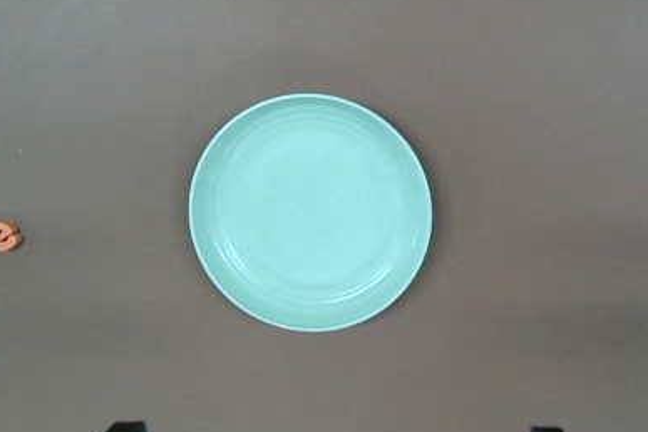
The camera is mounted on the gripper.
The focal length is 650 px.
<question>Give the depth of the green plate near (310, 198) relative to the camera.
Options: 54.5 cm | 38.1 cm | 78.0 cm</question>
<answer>54.5 cm</answer>
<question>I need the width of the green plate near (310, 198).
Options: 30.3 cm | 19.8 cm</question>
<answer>19.8 cm</answer>
